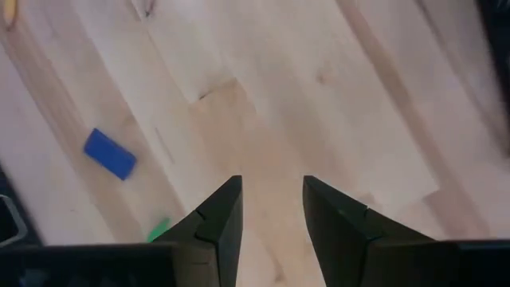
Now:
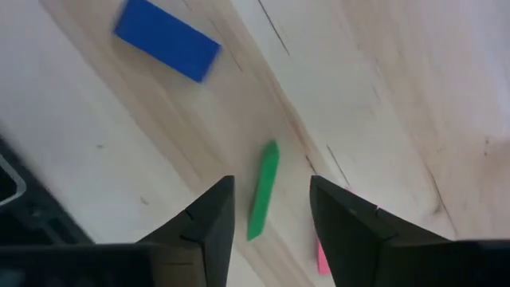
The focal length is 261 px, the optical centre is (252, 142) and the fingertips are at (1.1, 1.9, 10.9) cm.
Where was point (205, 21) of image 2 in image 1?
[130, 145]
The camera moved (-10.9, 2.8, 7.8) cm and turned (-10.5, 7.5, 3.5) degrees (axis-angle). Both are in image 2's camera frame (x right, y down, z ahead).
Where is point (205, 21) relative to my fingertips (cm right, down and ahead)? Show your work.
In image 1: (130, 145)
Lens distortion: small
Without the rotation = (130, 145) rotated by (10.5, -7.5, -3.5) degrees = (82, 104)
Disparity in x = 82 - 205 = -123 px
Pixels from centre = 82 - 252 = -170 px
Depth = (focal length * move right - pixels from centre * move ahead) / disparity = (261 * (-10.9) - (-170) * 7.8) / (-123) = (-2844.9 - (-1326)) / (-123) = -1518.9 / (-123) = 12.3 cm
Right of the camera = (x - centre x) * depth / focal length = (205 - 252) * 12.3 / 261 = -2.2 cm
Down from the camera = (y - centre y) * depth / focal length = (21 - 142) * 12.3 / 261 = -5.7 cm
Offset = (right, down, depth) - fingertips = (-2.2, -5.7, 12.3) - (1.1, 1.9, 10.9) = (-3.3, -7.6, 1.4) cm
Would the fingertips close on that exact spot? no
